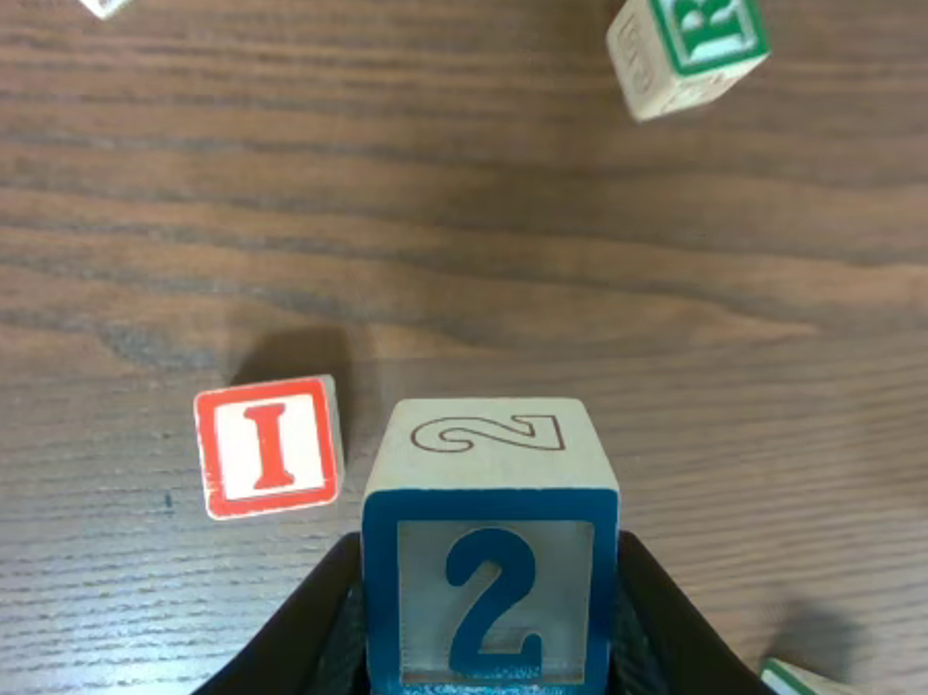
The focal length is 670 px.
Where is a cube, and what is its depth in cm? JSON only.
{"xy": [492, 488], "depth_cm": 7.7}
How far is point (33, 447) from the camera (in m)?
0.176
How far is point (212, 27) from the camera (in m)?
0.188
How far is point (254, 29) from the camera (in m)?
0.189
